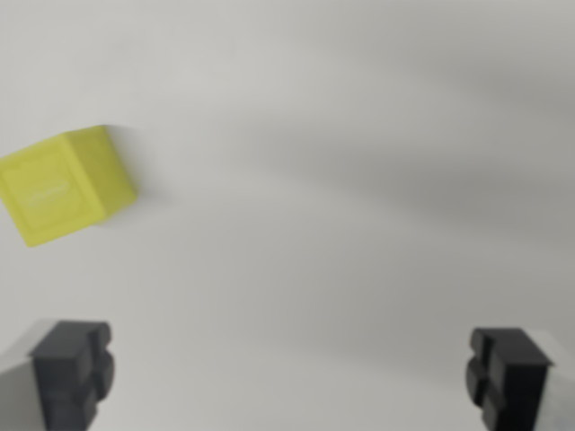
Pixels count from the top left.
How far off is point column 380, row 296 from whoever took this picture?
0.342 metres
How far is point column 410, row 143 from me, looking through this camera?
0.311 metres
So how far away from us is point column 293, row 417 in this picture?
0.371 metres
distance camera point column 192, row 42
0.296 metres
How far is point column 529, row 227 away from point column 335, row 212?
0.138 metres
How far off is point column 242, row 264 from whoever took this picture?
0.336 metres
